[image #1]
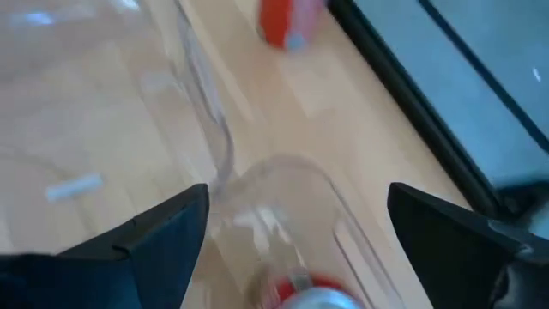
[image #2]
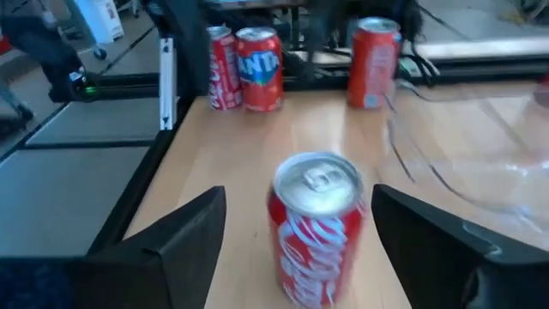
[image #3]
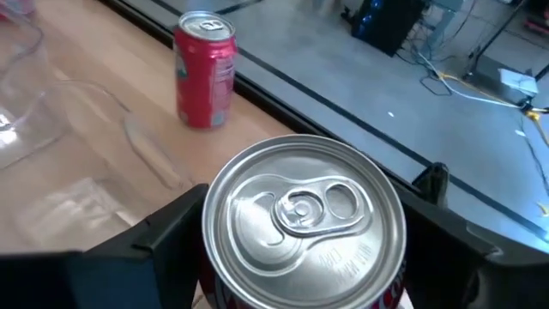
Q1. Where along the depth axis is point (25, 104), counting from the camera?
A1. 31.7 centimeters.

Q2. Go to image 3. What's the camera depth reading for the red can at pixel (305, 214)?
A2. 7.3 centimeters.

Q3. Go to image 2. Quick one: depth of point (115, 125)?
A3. 190.9 centimeters.

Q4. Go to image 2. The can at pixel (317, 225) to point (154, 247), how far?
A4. 10.7 centimeters.

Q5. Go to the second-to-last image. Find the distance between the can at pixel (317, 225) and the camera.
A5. 15.4 centimeters.

